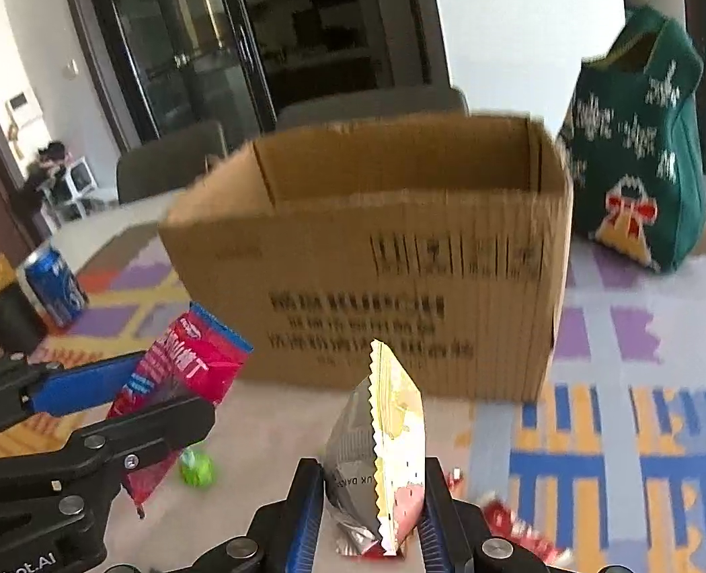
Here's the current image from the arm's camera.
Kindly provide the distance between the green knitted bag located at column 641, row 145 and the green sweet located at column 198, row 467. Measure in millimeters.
413 mm
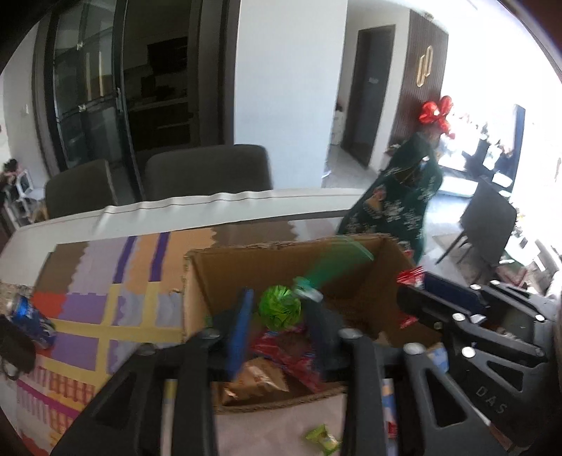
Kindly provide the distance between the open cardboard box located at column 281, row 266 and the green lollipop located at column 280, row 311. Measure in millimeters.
121 mm
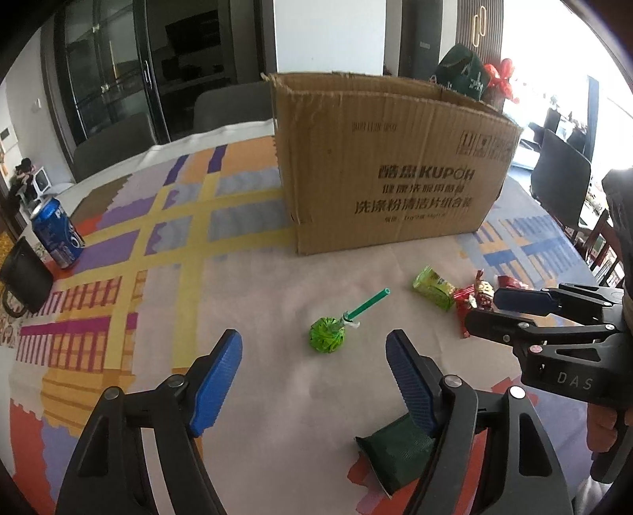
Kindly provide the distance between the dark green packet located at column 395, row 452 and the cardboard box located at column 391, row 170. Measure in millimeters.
192 mm
